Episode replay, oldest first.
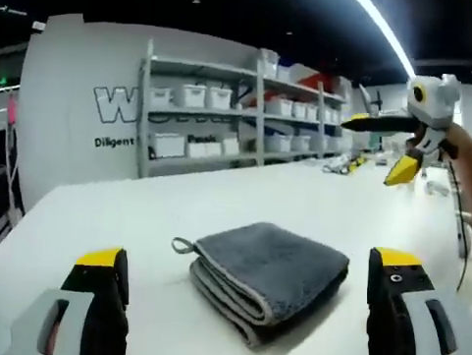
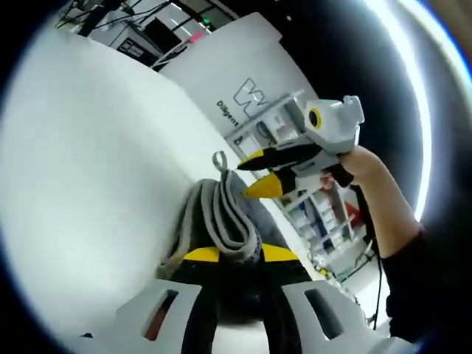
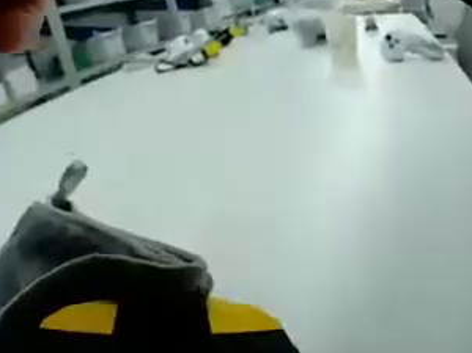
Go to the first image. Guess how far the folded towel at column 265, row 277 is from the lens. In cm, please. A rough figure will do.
21
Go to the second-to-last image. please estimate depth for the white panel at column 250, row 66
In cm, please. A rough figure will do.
223
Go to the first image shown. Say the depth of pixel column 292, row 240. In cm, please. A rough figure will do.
29
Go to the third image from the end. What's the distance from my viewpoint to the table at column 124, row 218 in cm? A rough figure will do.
50
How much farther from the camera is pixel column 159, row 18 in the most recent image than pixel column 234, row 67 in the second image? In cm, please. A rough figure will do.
118
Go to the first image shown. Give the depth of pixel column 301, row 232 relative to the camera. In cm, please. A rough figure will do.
45
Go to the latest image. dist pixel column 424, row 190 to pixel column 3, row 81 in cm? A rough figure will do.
265
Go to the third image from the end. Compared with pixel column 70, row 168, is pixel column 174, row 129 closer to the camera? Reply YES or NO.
NO.
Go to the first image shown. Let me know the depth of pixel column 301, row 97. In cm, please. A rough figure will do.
379
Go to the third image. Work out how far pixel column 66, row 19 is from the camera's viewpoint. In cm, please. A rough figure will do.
275
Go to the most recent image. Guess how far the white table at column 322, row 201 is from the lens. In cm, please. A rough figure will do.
24
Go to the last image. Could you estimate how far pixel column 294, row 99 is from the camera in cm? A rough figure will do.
47
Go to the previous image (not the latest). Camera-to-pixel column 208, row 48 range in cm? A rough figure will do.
194
